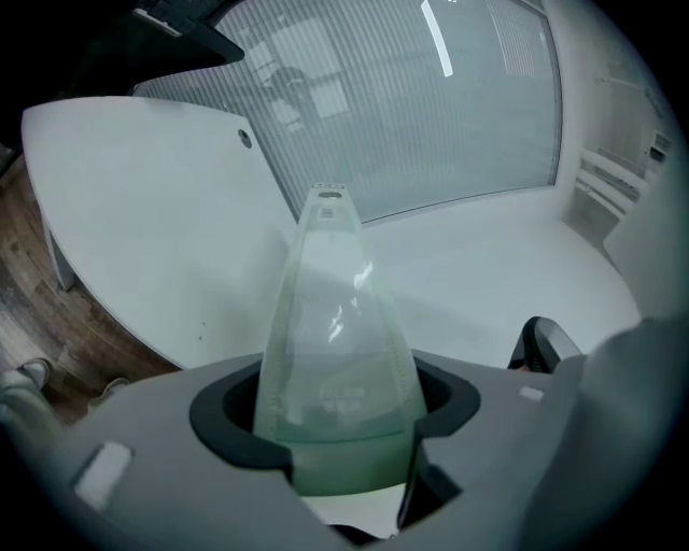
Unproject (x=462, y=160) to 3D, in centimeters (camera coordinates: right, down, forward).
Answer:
(49.5, -46.4, 49.6)

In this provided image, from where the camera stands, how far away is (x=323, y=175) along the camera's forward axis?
549mm

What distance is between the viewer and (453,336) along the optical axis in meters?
0.501

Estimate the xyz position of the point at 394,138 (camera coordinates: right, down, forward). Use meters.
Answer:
(0.185, -0.478, 0.460)

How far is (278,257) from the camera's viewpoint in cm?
45.2

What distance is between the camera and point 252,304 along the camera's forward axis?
0.304 metres

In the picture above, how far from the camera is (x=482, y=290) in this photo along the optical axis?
0.570 metres

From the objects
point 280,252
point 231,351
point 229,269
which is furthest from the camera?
point 280,252

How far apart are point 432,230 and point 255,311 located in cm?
78.9

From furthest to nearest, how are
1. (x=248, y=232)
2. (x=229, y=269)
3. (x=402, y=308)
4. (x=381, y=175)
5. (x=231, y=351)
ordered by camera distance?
(x=402, y=308)
(x=381, y=175)
(x=248, y=232)
(x=229, y=269)
(x=231, y=351)

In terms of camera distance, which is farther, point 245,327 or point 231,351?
point 245,327

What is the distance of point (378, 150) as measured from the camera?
0.490 meters

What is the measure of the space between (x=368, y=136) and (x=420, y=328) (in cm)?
72.4

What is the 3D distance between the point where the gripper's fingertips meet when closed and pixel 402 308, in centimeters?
59.2

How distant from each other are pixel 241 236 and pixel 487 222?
1.074 metres

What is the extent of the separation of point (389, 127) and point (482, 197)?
554 millimetres

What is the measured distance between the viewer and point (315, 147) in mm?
479

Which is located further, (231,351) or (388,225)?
(388,225)

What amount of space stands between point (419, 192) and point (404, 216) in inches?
4.86

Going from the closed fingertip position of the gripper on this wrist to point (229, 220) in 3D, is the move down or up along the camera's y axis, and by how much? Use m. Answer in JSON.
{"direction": "up", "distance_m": 0.163}

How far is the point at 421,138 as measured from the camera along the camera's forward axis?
45.3cm

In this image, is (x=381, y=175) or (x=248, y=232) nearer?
(x=248, y=232)

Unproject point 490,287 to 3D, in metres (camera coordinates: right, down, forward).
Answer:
(0.647, 0.063, 0.562)

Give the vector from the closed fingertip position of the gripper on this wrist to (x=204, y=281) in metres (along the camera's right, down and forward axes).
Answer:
(-0.221, -0.041, 0.096)

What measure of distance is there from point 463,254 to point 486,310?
0.318 meters

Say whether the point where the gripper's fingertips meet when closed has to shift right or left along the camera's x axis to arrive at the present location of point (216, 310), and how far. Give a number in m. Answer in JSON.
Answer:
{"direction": "left", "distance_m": 0.207}

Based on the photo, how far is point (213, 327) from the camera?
20.3cm
